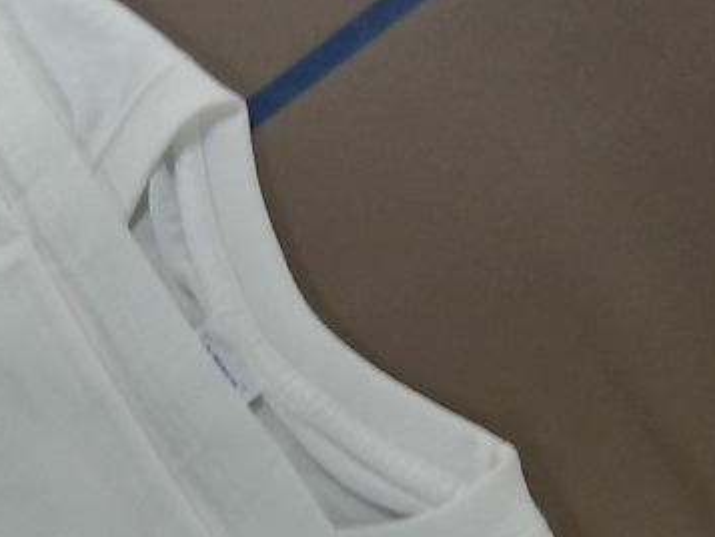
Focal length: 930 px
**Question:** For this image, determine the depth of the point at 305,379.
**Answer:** 11.5 in

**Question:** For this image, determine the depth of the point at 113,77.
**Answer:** 12.5 in

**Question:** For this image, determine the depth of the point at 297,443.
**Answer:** 11.5 in

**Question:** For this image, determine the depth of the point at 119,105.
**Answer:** 12.4 in

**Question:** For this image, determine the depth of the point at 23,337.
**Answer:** 12.6 in

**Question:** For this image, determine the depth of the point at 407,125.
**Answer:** 11.6 in

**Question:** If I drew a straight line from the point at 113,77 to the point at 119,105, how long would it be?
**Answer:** 0.4 in

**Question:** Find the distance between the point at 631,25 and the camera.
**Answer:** 11.1 in

